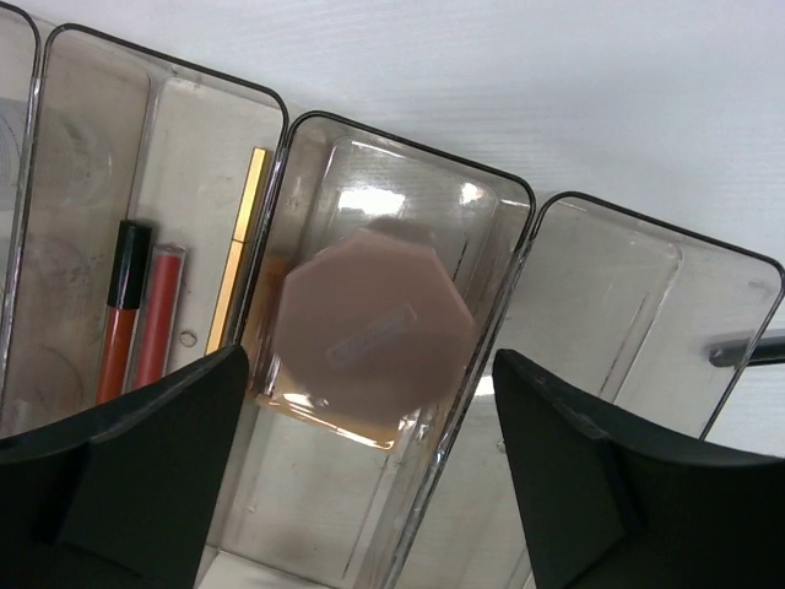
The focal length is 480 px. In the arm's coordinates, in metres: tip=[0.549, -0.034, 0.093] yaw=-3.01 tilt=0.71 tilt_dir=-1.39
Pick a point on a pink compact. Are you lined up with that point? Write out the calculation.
Pink compact: pixel (374, 335)
Where the gripper would land, going straight down: (375, 339)
Offset right in the picture ≈ 0.000 m
Offset up in the picture ≈ 0.001 m
Picture right, in the arm's axes = (cos(yaw), sin(yaw)) = (cos(-3.01), sin(-3.01)) = (-0.991, -0.131)
Picture up, in the arm's axes = (-sin(yaw), cos(yaw)) = (0.131, -0.991)
Move = offset right × picture right + offset up × picture up = 0.000 × (-0.991, -0.131) + 0.001 × (0.131, -0.991) = (0.000, -0.001) m
New position = tip + move = (0.549, -0.034) + (0.000, -0.001) = (0.549, -0.035) m
Length of the move = √(0.000² + (-0.001)²) = 0.001 m
Lined up (within 0.02 m)? 0.001 < 0.02, so yes
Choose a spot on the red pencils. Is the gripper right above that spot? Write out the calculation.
Red pencils: pixel (124, 308)
Where the gripper would land, going straight down: (375, 339)
Offset right in the picture ≈ -0.114 m
Offset up in the picture ≈ 0.003 m
Picture right, in the arm's axes = (cos(yaw), sin(yaw)) = (cos(-3.01), sin(-3.01)) = (-0.991, -0.131)
Picture up, in the arm's axes = (-sin(yaw), cos(yaw)) = (0.131, -0.991)
Move = offset right × picture right + offset up × picture up = -0.114 × (-0.991, -0.131) + 0.003 × (0.131, -0.991) = (0.113, 0.012) m
New position = tip + move = (0.549, -0.034) + (0.113, 0.012) = (0.662, -0.022) m
Length of the move = √(0.113² + 0.012²) = 0.114 m
Lined up (within 0.02 m)? 0.114 ≥ 0.02, so no
